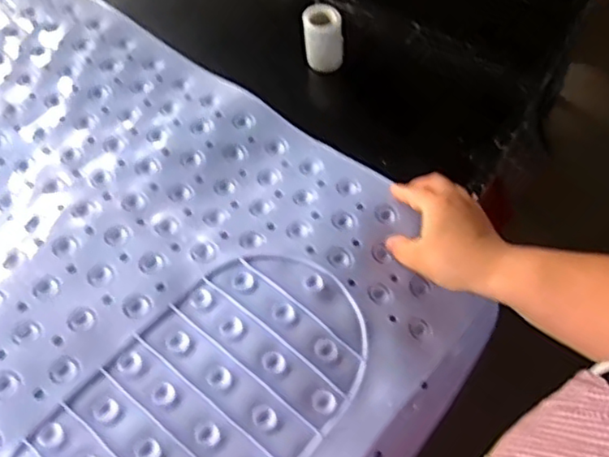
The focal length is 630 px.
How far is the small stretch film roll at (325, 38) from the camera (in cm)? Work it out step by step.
Edge pixels: (320, 2), (326, 74)
Physical size ≈ 9.4 cm
Size in pixels = sqrt((326 - 320)^2 + (74 - 2)^2) = 72 px
Depth = focal length * physical size / size in pixels = 630 * 9.4 / 72 = 82.2 cm
